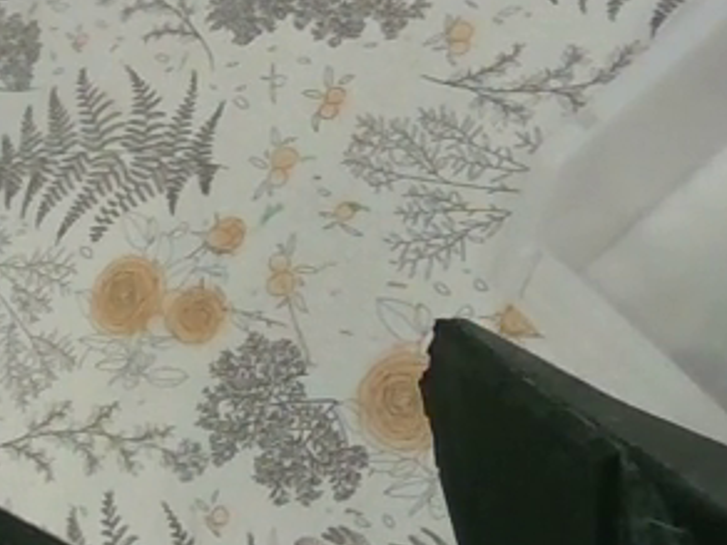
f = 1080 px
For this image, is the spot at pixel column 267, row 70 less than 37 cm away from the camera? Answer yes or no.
no
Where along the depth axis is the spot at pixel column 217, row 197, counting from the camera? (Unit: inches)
19.7 in
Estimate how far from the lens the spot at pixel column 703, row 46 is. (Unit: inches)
14.3 in
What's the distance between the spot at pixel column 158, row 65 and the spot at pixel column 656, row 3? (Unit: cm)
23.3 cm
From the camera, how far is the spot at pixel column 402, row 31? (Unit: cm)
49.7 cm
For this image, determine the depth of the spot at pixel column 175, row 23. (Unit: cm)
54.7 cm
